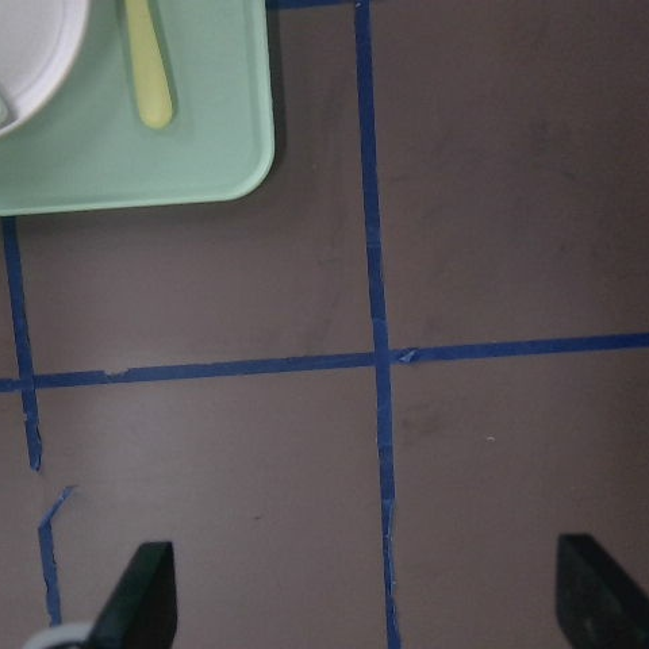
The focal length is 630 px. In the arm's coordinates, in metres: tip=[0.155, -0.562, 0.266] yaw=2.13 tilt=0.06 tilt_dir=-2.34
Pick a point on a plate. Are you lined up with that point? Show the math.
Plate: at (30, 69)
Where the gripper would land: (342, 392)
Offset right in the image ≈ -0.192 m
Offset up in the image ≈ 0.211 m
Image right, in the arm's axes = (cos(yaw), sin(yaw)) = (cos(2.13), sin(2.13)) = (-0.531, 0.848)
Image up, in the arm's axes = (-sin(yaw), cos(yaw)) = (-0.848, -0.531)
Move = offset right × image right + offset up × image up = -0.192 × (-0.531, 0.848) + 0.211 × (-0.848, -0.531) = (-0.077, -0.275) m
New position = tip + move = (0.155, -0.562) + (-0.077, -0.275) = (0.078, -0.837) m
Distance to move = √((-0.077)² + (-0.275)²) = 0.286 m
Lined up (within 0.02 m)? 0.286 ≥ 0.02, so no
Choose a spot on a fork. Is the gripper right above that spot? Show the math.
Fork: at (146, 69)
Where the gripper would land: (342, 392)
Offset right in the image ≈ -0.120 m
Offset up in the image ≈ 0.210 m
Image right, in the arm's axes = (cos(yaw), sin(yaw)) = (cos(2.13), sin(2.13)) = (-0.531, 0.848)
Image up, in the arm's axes = (-sin(yaw), cos(yaw)) = (-0.848, -0.531)
Move = offset right × image right + offset up × image up = -0.120 × (-0.531, 0.848) + 0.210 × (-0.848, -0.531) = (-0.114, -0.213) m
New position = tip + move = (0.155, -0.562) + (-0.114, -0.213) = (0.041, -0.775) m
Distance to move = √((-0.114)² + (-0.213)²) = 0.242 m
Lined up (within 0.02 m)? 0.242 ≥ 0.02, so no
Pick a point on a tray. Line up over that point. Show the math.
Tray: at (152, 177)
Where the gripper would land: (342, 392)
Offset right in the image ≈ -0.122 m
Offset up in the image ≈ 0.145 m
Image right, in the arm's axes = (cos(yaw), sin(yaw)) = (cos(2.13), sin(2.13)) = (-0.531, 0.848)
Image up, in the arm's axes = (-sin(yaw), cos(yaw)) = (-0.848, -0.531)
Move = offset right × image right + offset up × image up = -0.122 × (-0.531, 0.848) + 0.145 × (-0.848, -0.531) = (-0.058, -0.180) m
New position = tip + move = (0.155, -0.562) + (-0.058, -0.180) = (0.097, -0.742) m
Distance to move = √((-0.058)² + (-0.180)²) = 0.189 m
Lined up to begin with (within 0.02 m)? 0.189 ≥ 0.02, so no
